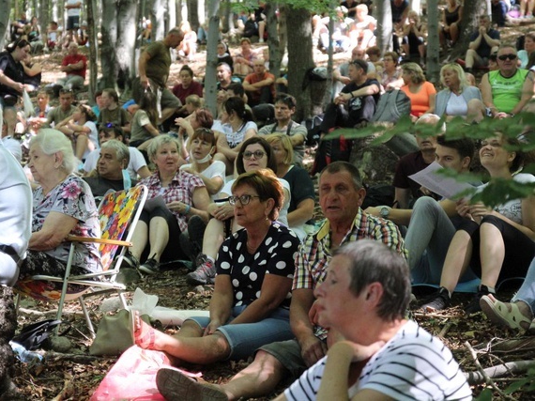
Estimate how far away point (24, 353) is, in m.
5.20
